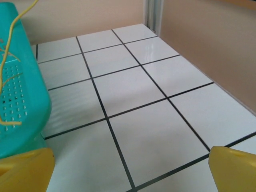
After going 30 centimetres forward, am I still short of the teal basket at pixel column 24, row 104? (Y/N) N.
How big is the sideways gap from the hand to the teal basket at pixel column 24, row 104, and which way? The left/right gap between the gripper fingers and the teal basket at pixel column 24, row 104 measures 168 millimetres to the left.
